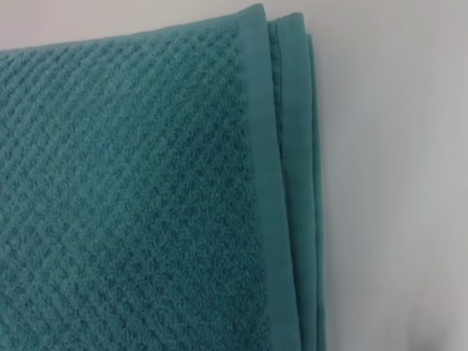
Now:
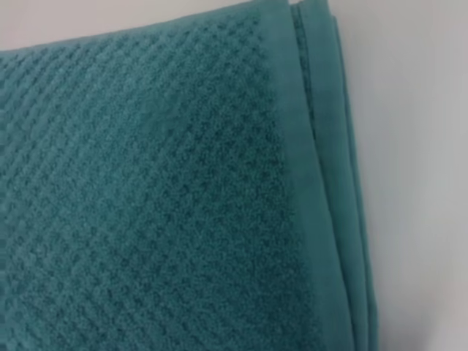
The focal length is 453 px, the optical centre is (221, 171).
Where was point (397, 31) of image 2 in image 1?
[360, 51]
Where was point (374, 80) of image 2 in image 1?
[336, 96]
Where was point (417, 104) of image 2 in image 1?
[375, 121]
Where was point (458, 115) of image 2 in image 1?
[413, 134]
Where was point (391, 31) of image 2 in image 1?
[354, 52]
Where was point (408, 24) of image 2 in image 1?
[371, 46]
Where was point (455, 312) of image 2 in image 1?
[400, 320]
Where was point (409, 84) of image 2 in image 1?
[368, 102]
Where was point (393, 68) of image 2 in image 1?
[355, 86]
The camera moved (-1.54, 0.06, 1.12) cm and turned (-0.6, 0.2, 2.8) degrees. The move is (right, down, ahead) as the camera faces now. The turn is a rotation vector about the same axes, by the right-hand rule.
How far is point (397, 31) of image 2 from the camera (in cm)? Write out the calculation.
Match in image 1: (360, 51)
Lens distortion: small
With the camera's turn undone = (360, 51) rotated by (0.6, -0.2, -2.8) degrees = (353, 39)
Parallax in x = 353 - 397 = -44 px
Pixels from centre = 353 - 221 = 132 px
Depth = (focal length * move right - pixels from centre * move ahead) / parallax = (453 * (-1.54) - 132 * 1.12) / (-44) = (-697.62 - 147.84) / (-44) = -845.46 / (-44) = 19.2 cm
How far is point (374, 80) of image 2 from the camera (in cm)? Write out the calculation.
Match in image 1: (336, 96)
Lens distortion: small
With the camera's turn undone = (336, 96) rotated by (0.6, -0.2, -2.8) degrees = (331, 86)
Parallax in x = 331 - 374 = -43 px
Pixels from centre = 331 - 221 = 110 px
Depth = (focal length * move right - pixels from centre * move ahead) / parallax = (453 * (-1.54) - 110 * 1.12) / (-43) = (-697.62 - 123.2) / (-43) = -820.82 / (-43) = 19.1 cm
